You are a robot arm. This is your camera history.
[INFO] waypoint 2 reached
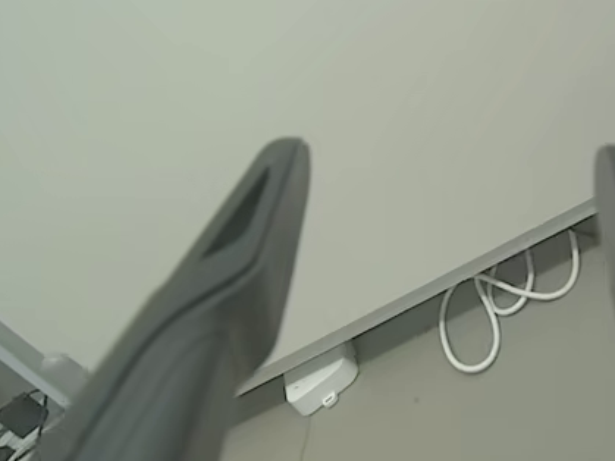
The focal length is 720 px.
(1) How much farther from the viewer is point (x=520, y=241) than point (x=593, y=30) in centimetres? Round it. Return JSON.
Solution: {"value_cm": 16}
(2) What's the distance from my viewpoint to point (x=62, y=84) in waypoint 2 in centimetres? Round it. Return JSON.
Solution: {"value_cm": 75}
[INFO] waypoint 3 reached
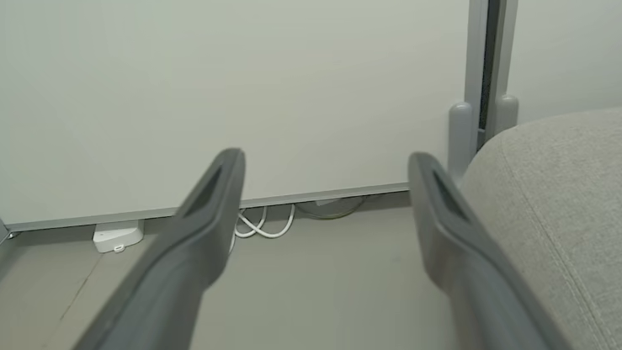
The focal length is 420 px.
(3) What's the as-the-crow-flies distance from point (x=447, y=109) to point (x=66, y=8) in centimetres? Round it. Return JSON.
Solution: {"value_cm": 63}
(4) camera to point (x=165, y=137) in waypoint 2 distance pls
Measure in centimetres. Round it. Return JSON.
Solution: {"value_cm": 77}
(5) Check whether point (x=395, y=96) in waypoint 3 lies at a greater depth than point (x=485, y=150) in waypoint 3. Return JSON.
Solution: {"value": true}
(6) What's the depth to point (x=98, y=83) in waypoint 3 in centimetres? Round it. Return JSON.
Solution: {"value_cm": 69}
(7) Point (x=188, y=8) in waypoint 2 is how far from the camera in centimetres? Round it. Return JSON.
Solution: {"value_cm": 68}
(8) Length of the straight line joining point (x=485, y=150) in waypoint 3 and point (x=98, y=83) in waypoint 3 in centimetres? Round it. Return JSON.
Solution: {"value_cm": 61}
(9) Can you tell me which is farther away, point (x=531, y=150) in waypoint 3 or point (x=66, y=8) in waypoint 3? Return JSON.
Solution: {"value": "point (x=66, y=8) in waypoint 3"}
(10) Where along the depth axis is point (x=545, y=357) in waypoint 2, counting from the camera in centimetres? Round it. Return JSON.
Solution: {"value_cm": 76}
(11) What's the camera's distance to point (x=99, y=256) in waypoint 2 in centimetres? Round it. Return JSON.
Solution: {"value_cm": 88}
